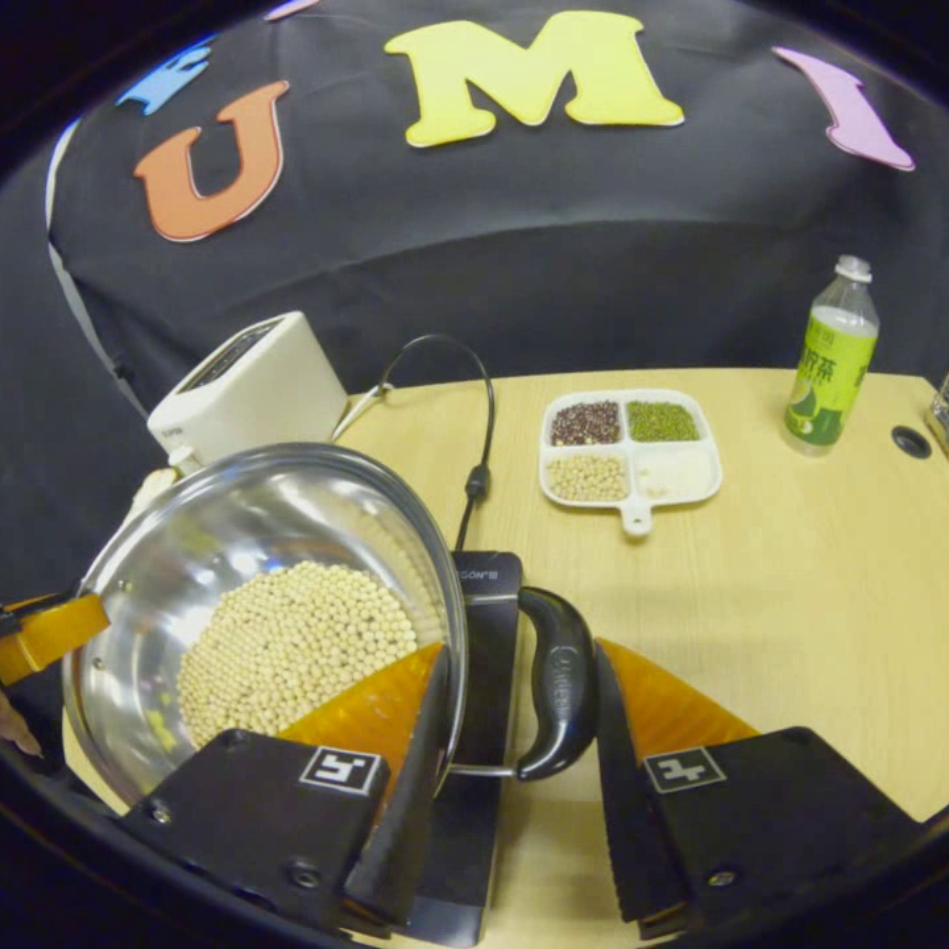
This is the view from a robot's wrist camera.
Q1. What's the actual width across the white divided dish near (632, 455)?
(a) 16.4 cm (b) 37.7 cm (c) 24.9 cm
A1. (a)

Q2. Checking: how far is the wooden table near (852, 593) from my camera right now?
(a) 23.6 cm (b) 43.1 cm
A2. (a)

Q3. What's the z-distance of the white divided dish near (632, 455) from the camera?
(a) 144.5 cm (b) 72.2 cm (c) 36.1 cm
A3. (c)

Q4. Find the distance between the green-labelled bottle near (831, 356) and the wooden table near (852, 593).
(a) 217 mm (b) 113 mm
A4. (a)

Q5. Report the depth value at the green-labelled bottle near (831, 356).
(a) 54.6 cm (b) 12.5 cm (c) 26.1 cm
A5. (c)

